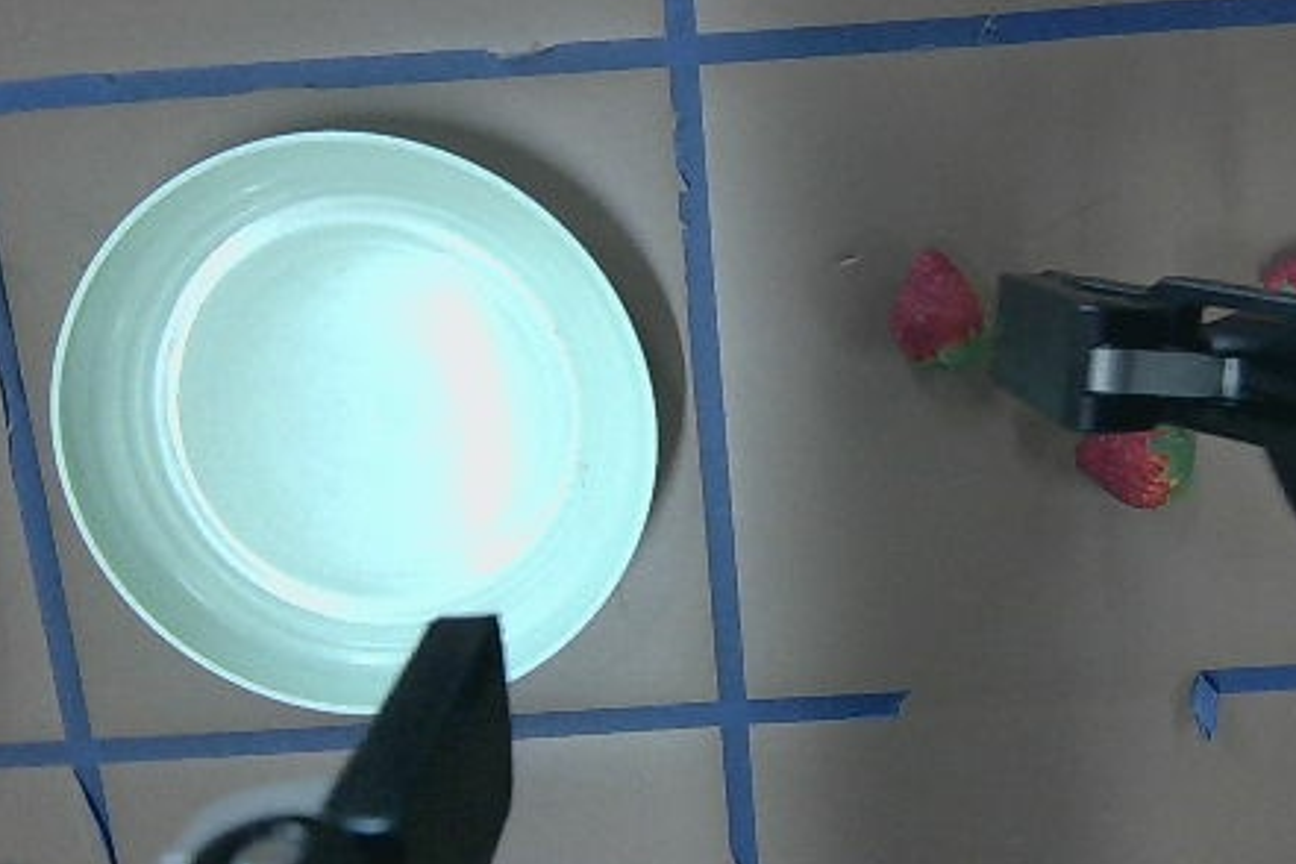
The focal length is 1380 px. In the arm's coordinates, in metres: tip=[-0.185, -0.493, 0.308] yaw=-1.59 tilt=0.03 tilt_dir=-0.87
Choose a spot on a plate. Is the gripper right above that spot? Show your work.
Plate: at (354, 404)
Spot straight below the gripper: (851, 262)
Gap right in the image ~ -0.170 m
Gap up in the image ~ -0.046 m
Image right, in the arm's axes = (cos(yaw), sin(yaw)) = (cos(-1.59), sin(-1.59)) = (-0.019, -1.000)
Image up, in the arm's axes = (-sin(yaw), cos(yaw)) = (1.000, -0.019)
Move = gap right * image right + gap up * image up = -0.170 * (-0.019, -1.000) + (-0.046) * (1.000, -0.019) = (-0.043, 0.171) m
Goal = tip + move = (-0.185, -0.493) + (-0.043, 0.171) = (-0.228, -0.322) m
Length of the move = sqrt((-0.043)**2 + 0.171**2) = 0.176 m
Lined up (within 0.02 m)? 0.176 >= 0.02, so no
